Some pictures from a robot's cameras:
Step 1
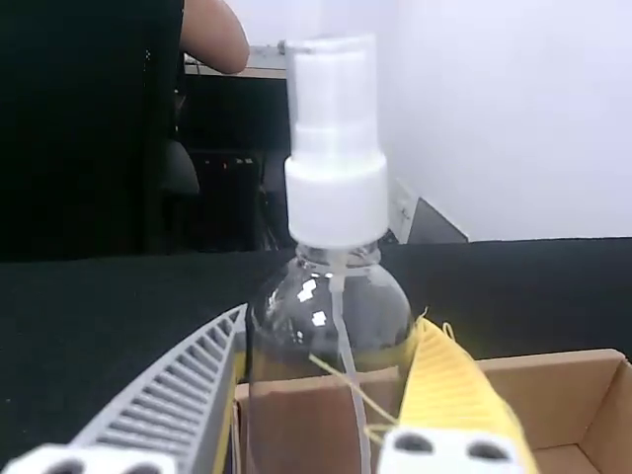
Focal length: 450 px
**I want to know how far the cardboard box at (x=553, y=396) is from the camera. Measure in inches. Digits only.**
7.5

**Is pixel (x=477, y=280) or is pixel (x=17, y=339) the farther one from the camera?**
pixel (x=477, y=280)

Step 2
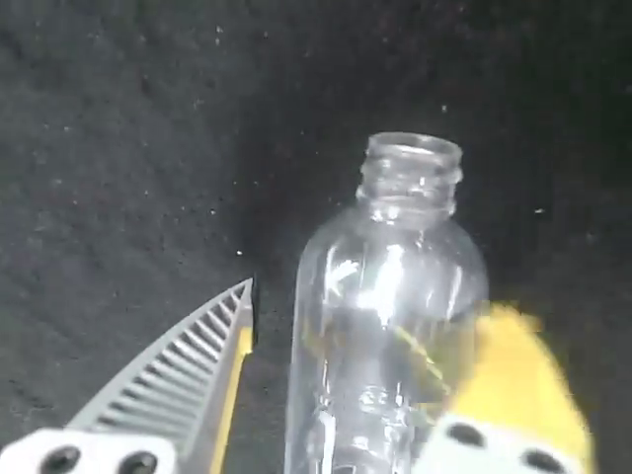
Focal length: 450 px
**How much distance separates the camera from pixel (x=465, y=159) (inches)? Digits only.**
4.4

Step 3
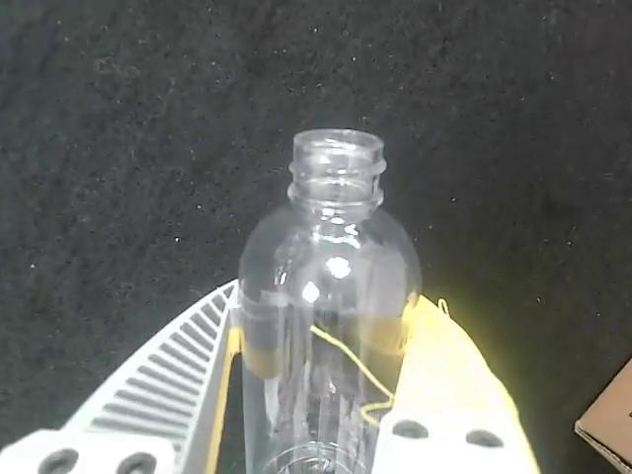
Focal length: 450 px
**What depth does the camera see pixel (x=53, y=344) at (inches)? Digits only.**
5.9

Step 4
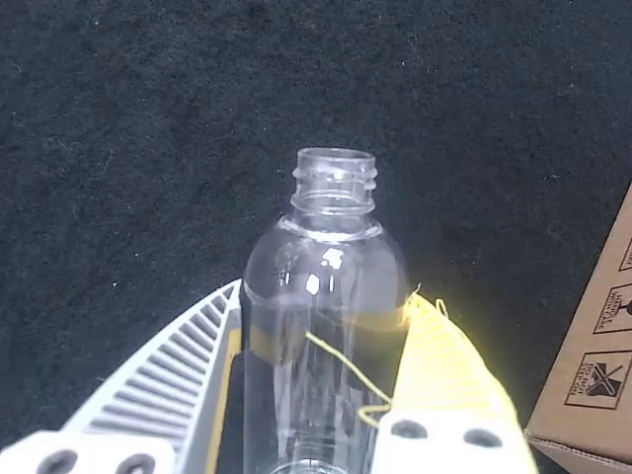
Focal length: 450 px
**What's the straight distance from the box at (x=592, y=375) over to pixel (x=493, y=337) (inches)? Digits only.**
1.4

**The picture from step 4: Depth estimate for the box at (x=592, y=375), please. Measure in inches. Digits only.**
6.3

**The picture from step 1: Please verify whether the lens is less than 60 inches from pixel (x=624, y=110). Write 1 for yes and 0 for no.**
1

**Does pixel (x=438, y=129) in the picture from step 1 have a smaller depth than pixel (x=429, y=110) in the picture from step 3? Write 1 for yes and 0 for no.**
0

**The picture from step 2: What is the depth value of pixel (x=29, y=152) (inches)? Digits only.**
4.9

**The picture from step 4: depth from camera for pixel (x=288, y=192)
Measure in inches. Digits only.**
7.1

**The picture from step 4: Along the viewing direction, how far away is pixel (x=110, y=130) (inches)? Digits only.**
6.8

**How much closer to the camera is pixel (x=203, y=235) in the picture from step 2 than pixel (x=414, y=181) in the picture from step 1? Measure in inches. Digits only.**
55.0

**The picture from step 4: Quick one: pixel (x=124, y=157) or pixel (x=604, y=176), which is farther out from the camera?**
pixel (x=604, y=176)

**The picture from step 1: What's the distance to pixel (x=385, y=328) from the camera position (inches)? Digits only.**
4.2

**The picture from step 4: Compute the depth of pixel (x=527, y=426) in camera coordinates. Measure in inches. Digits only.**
6.8

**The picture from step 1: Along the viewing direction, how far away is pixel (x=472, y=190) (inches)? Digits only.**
47.8

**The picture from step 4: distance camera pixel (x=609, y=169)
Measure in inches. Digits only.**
8.4

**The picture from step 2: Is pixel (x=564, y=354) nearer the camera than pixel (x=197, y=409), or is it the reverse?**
pixel (x=197, y=409)

